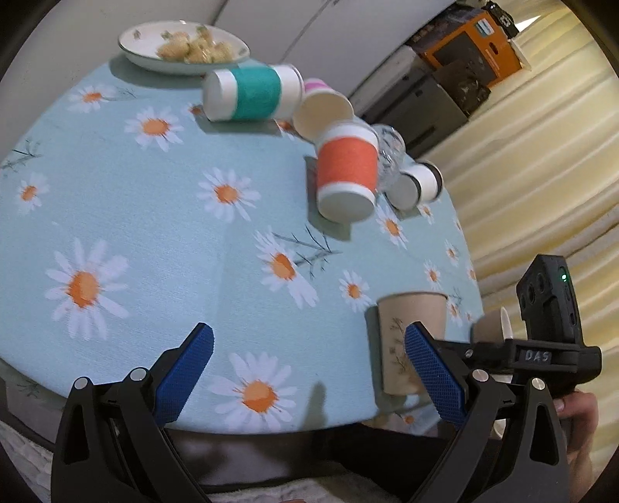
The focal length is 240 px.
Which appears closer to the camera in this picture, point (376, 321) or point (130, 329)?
point (130, 329)

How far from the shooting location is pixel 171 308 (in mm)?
128

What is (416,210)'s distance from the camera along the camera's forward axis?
1.271 ft

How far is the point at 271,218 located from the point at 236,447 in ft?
1.78

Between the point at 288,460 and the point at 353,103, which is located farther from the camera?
the point at 353,103

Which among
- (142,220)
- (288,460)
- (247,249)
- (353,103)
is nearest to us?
(142,220)

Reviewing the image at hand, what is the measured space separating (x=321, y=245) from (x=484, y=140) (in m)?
1.25

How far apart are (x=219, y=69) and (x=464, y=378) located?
1.171 ft

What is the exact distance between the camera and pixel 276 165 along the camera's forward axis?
229 mm

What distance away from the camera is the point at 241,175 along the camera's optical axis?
200 mm

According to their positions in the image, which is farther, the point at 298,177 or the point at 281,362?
the point at 298,177

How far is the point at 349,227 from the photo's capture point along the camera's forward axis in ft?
0.84

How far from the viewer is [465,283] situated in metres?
0.41

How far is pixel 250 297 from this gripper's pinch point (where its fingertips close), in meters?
0.05

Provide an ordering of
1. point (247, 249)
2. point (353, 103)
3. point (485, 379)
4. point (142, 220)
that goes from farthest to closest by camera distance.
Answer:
point (353, 103), point (247, 249), point (142, 220), point (485, 379)

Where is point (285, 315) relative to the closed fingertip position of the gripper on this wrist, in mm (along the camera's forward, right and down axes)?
(42, -18, 6)

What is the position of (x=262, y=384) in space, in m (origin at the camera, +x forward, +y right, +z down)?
(0.141, -0.032, 0.083)

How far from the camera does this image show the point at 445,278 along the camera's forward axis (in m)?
0.36

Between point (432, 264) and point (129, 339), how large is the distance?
38.5 centimetres

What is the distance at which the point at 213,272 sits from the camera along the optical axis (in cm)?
15.4

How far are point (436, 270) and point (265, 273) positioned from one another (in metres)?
0.29

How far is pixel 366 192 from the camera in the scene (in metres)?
0.20

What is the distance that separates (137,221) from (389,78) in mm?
1480

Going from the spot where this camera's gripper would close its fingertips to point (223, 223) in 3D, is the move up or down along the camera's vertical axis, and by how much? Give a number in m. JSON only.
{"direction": "up", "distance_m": 0.062}

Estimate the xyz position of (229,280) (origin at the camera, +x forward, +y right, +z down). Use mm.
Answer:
(158, -56, 14)

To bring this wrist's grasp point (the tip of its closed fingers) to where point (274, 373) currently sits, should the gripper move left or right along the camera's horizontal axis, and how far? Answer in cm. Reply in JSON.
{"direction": "left", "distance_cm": 2.4}

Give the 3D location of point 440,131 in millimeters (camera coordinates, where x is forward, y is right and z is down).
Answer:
(982, 681, -668)
